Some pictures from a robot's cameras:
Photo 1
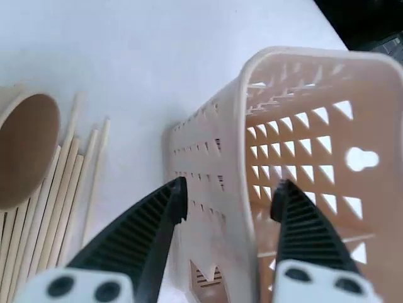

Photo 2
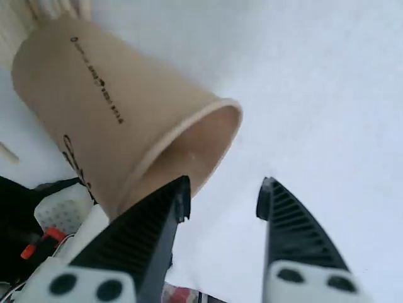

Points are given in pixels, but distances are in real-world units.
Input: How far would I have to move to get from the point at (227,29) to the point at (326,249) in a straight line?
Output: Somewhere around 11.0 cm.
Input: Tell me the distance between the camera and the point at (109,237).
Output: 9.4 cm from the camera.
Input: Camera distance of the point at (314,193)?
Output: It's about 19.6 cm away.
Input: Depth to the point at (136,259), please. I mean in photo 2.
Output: 8.7 cm from the camera.
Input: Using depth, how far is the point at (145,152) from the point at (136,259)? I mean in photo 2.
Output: About 3.4 cm, straight-line.
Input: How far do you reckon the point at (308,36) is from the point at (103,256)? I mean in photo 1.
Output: Somewhere around 32.9 cm.
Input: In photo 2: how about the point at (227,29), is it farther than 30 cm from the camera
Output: No
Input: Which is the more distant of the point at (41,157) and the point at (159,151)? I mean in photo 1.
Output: It's the point at (159,151).
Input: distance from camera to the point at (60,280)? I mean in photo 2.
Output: It's roughly 7.5 cm from the lens.
